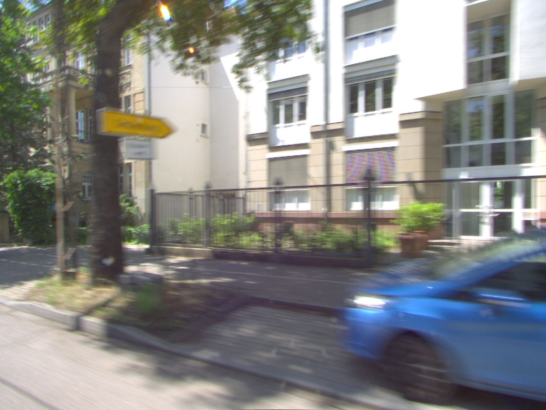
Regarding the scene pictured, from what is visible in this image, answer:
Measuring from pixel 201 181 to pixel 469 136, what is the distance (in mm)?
17290

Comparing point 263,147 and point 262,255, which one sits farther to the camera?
point 263,147

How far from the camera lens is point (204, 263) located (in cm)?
894

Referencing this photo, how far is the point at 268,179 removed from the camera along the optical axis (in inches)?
634

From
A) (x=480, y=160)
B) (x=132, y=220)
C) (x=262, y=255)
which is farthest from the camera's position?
(x=132, y=220)

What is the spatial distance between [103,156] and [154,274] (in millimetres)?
2942

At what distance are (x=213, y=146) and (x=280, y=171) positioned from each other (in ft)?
36.2

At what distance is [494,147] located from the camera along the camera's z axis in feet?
49.2

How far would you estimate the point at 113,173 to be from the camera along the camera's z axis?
6.12 meters

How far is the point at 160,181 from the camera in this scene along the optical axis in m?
21.3

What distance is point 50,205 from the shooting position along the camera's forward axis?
15.1m

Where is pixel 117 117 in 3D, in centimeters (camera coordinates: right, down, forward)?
(-236, -128, 515)

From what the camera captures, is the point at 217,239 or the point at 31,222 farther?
the point at 31,222

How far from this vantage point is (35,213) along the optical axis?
1474cm

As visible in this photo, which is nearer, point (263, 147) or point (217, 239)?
point (217, 239)

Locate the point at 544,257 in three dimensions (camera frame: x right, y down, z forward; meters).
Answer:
(2.06, 0.38, 2.51)

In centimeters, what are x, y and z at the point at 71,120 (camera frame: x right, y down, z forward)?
(-401, -162, 672)

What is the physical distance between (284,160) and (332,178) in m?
2.57

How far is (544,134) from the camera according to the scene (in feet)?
36.7

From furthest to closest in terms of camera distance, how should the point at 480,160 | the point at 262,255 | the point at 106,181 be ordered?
the point at 480,160 → the point at 262,255 → the point at 106,181

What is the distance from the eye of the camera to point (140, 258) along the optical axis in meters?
10.4

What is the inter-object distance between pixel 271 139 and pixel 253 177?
6.43 feet

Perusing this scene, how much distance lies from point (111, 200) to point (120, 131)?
53.5 inches
